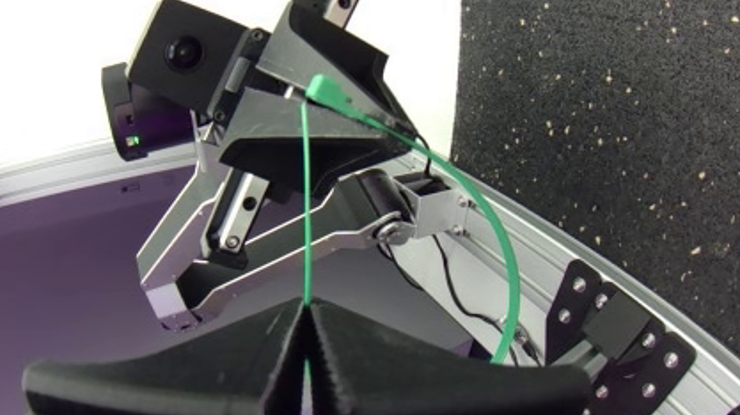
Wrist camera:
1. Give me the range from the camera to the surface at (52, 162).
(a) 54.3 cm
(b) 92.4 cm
a
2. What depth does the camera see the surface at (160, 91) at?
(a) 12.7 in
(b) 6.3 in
b
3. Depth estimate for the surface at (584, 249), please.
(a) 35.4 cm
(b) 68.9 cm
a
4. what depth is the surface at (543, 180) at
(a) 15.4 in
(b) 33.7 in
a
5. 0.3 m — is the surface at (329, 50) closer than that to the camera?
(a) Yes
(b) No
a
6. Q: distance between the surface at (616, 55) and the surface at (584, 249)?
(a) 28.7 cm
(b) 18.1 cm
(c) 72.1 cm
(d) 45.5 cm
b
